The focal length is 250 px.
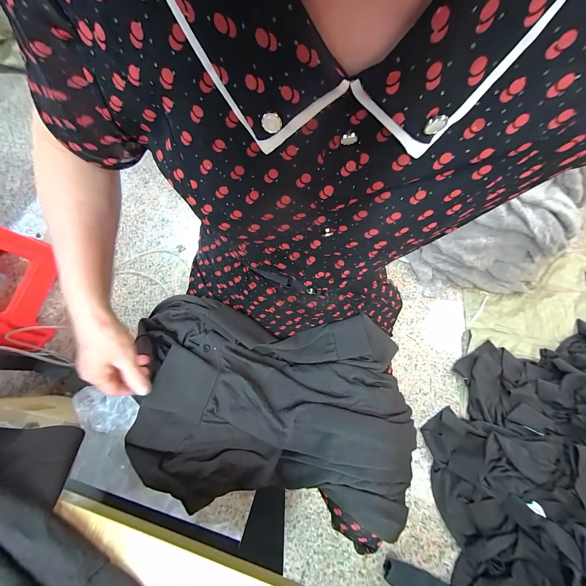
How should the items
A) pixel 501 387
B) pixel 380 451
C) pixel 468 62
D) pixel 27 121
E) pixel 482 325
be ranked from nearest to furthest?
1. pixel 468 62
2. pixel 380 451
3. pixel 501 387
4. pixel 482 325
5. pixel 27 121

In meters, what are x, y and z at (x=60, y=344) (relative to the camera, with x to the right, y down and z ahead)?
(-0.932, 0.205, 0.989)

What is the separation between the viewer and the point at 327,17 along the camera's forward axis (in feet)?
0.392

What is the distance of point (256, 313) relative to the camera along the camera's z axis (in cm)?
37.2

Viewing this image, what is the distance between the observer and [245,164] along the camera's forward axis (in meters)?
0.183

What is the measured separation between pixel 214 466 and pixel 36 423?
0.649 m

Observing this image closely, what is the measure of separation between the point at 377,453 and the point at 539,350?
1126 millimetres

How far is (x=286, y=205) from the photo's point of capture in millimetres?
194

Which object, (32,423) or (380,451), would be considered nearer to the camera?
(380,451)

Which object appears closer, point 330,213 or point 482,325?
point 330,213

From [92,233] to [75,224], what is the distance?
0.017m

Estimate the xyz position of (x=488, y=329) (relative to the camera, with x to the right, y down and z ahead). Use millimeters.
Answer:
(816, 152, 1033)

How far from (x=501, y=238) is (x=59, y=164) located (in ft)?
4.078

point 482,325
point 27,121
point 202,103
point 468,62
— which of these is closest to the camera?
point 468,62

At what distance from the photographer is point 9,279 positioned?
1115 millimetres

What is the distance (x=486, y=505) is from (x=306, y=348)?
93.5 centimetres

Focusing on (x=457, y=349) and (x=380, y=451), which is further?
(x=457, y=349)

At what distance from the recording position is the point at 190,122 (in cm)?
16.4

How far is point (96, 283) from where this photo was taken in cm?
28.1

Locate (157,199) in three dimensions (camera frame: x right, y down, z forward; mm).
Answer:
(-679, -468, 1233)

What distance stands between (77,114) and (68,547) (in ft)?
1.143

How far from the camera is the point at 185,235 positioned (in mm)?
1167

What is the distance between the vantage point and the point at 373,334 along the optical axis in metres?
0.390
